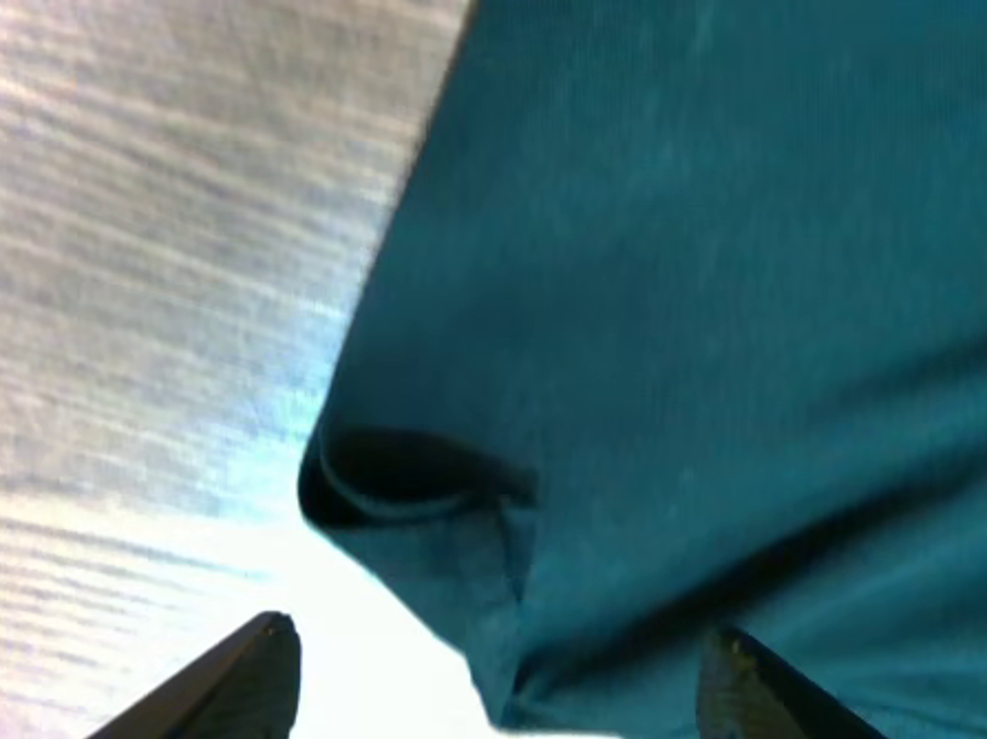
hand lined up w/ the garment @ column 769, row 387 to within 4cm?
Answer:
no
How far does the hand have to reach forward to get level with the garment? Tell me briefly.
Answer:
Roughly 7.6cm ahead of the tips.
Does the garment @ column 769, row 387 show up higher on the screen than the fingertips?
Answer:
Yes.
